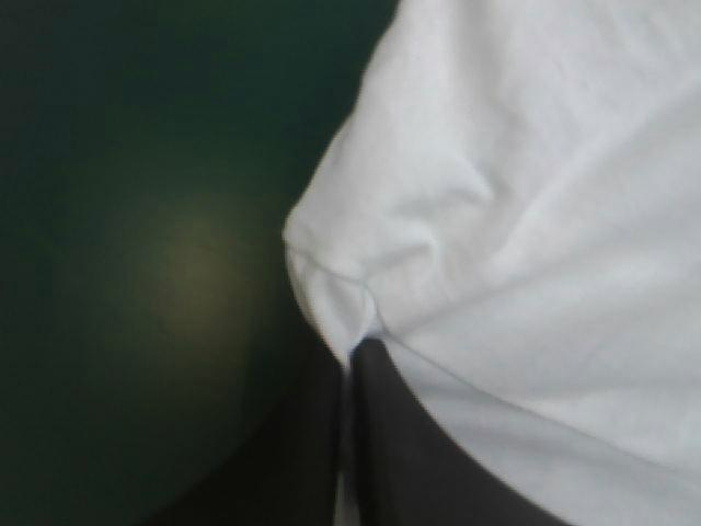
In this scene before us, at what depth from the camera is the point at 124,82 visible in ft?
0.457

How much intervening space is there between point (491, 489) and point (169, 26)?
12.6 cm

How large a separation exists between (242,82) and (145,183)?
0.036 m

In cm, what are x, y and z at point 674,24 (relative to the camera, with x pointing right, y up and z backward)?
(7.4, 4.8, -12.4)

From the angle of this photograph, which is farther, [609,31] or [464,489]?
[609,31]

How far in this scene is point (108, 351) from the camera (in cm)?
14.0

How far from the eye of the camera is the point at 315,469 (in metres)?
0.071

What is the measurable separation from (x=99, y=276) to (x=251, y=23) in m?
0.075

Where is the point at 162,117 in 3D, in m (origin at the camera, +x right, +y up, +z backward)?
(-0.046, 0.030, -0.138)

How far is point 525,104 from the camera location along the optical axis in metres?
0.124

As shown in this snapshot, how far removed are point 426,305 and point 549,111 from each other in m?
0.052

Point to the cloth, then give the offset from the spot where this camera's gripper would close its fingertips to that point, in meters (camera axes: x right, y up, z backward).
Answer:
(525, 197), offset (0.039, 0.040, -0.002)

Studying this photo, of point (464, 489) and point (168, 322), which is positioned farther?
point (168, 322)

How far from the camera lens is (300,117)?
5.23 inches

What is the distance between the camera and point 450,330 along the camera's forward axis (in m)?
0.119

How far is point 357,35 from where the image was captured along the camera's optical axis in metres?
0.131

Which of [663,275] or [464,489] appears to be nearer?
[464,489]

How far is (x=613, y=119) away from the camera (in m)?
0.125
